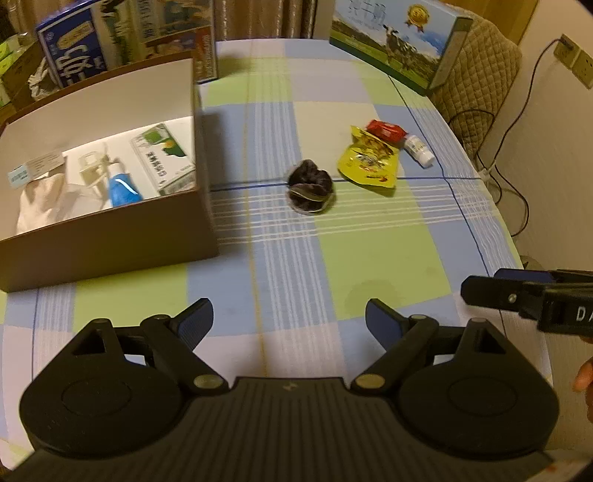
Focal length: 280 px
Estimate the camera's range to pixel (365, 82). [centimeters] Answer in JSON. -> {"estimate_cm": 47.6}
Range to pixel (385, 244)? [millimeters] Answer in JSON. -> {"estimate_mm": 309}
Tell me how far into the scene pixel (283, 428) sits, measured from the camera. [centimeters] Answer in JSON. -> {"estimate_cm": 4.5}
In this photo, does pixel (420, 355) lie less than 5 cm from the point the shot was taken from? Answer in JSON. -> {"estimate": false}
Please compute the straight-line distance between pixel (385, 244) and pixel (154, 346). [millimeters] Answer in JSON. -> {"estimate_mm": 280}
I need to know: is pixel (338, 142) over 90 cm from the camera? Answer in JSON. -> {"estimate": false}
